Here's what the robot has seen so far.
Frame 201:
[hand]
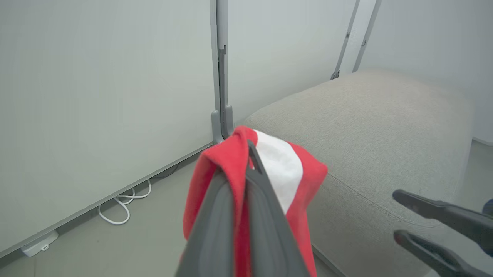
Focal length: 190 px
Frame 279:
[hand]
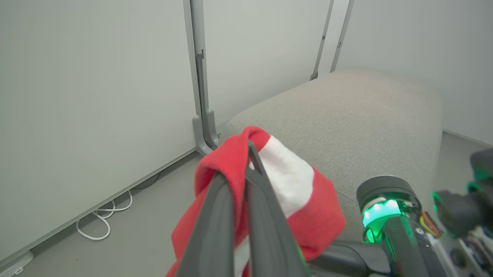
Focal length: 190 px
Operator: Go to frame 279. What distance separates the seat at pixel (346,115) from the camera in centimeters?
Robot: ~57.7cm.
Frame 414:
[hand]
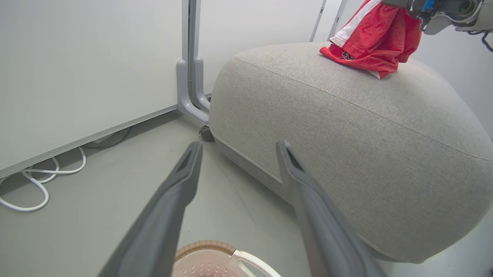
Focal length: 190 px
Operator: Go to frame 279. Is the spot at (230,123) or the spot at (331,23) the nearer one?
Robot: The spot at (230,123).
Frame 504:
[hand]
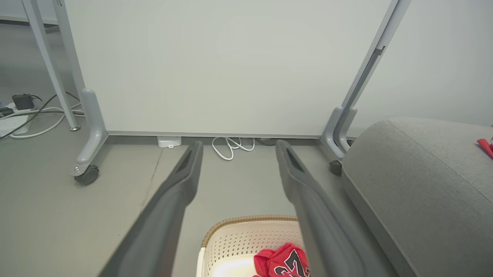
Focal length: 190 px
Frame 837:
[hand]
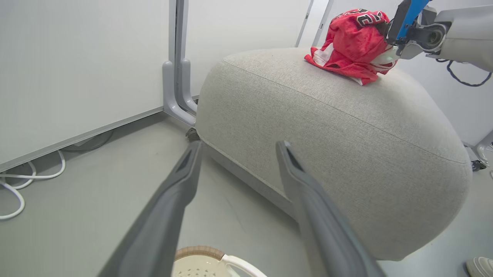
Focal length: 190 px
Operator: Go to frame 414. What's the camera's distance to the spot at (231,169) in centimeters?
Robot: ~59.2cm.
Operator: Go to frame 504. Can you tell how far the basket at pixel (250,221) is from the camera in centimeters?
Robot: ~41.1cm.
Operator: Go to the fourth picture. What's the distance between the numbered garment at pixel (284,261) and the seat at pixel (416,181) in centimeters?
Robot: ~36.4cm.
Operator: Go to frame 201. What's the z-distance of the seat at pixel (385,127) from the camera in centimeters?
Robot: ~50.9cm.
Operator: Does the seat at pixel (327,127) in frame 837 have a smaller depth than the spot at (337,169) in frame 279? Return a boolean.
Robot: True
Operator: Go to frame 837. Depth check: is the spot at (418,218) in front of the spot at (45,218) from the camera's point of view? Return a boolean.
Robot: True
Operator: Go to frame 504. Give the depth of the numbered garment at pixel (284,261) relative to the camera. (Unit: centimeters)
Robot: ~44.5cm.
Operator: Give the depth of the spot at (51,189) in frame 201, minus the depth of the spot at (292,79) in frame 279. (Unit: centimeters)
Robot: -83.6cm.
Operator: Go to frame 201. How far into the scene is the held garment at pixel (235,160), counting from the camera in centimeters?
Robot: ~8.1cm.
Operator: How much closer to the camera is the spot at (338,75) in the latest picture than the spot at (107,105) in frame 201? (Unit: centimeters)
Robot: 12.6cm.
